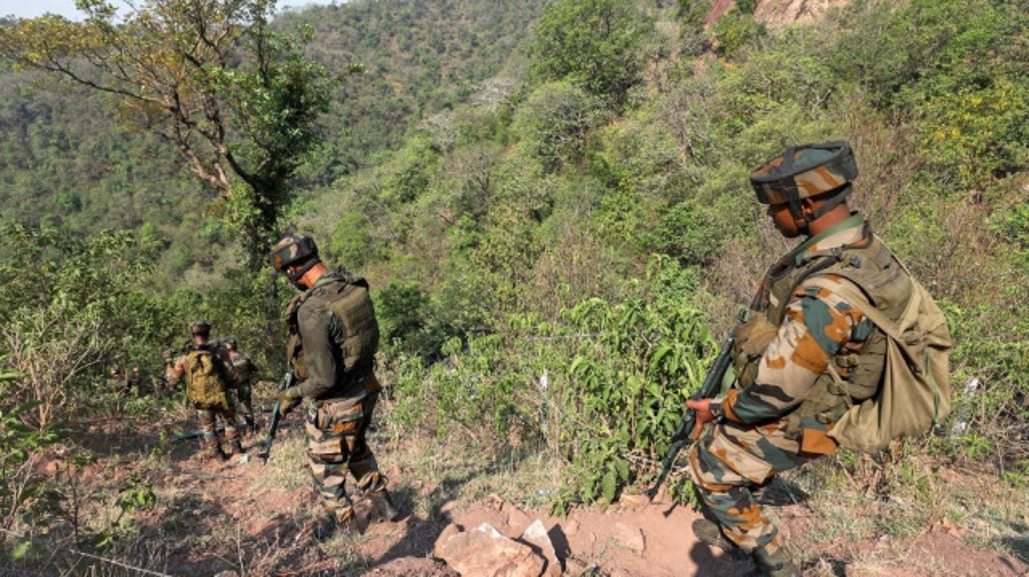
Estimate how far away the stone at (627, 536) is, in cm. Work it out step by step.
Edge pixels: (614, 530), (645, 544)
Actual size ≈ 17.9 cm
Size in the image = sqrt((645 - 614)^2 + (544 - 530)^2) = 34 px
Focal length ≈ 500 px
Depth = focal length * actual size / size in the image = 500 * 17.9 / 34 = 263.2 cm
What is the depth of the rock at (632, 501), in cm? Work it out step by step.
Edge pixels: (618, 501), (651, 501)
Actual size ≈ 18.4 cm
Size in the image = 651 - 618 = 33 px
Depth = focal length * actual size / size in the image = 500 * 18.4 / 33 = 278.8 cm
